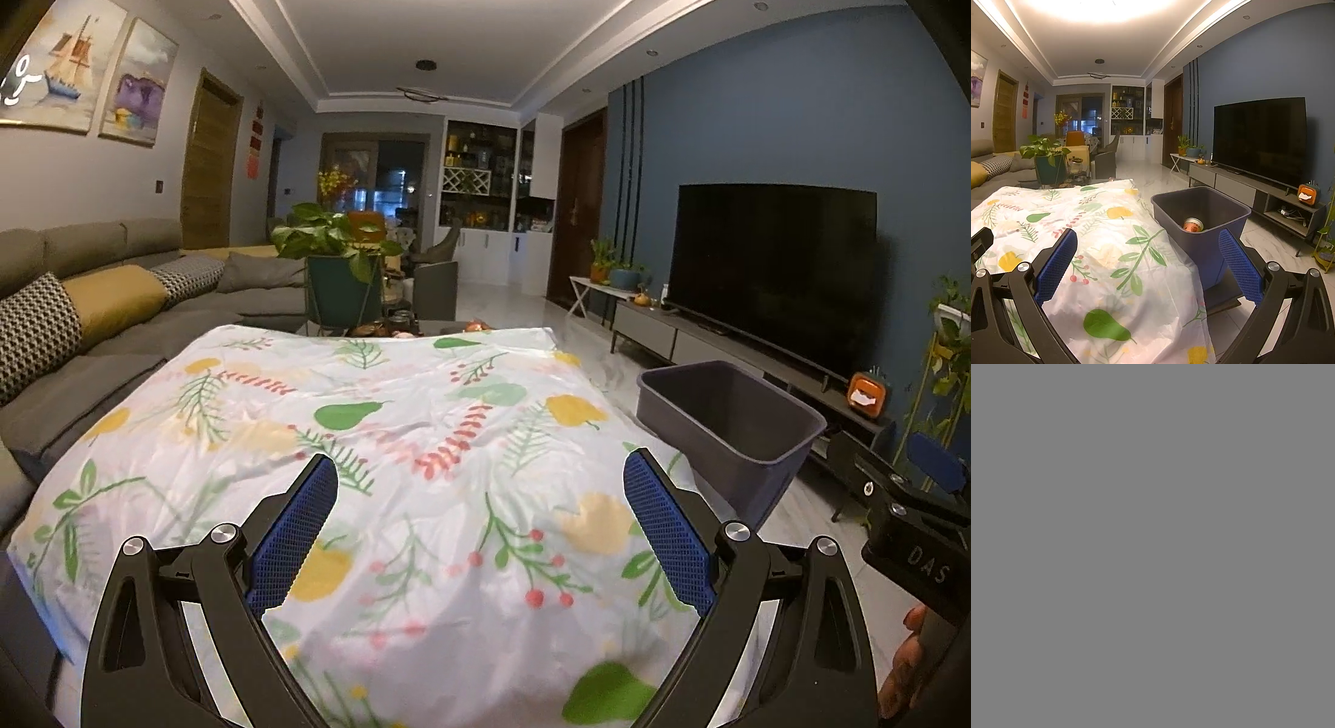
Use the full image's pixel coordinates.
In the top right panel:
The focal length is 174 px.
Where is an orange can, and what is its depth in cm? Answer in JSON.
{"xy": [1193, 225], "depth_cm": 53.9}
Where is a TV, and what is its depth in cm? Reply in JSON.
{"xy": [1261, 140], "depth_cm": 150.6}
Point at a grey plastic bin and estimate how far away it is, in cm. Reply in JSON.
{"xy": [1207, 224], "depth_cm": 57.6}
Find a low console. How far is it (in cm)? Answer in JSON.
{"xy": [1255, 196], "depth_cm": 137.5}
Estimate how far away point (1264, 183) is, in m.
1.501
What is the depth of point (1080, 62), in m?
3.069
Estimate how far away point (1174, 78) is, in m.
3.680
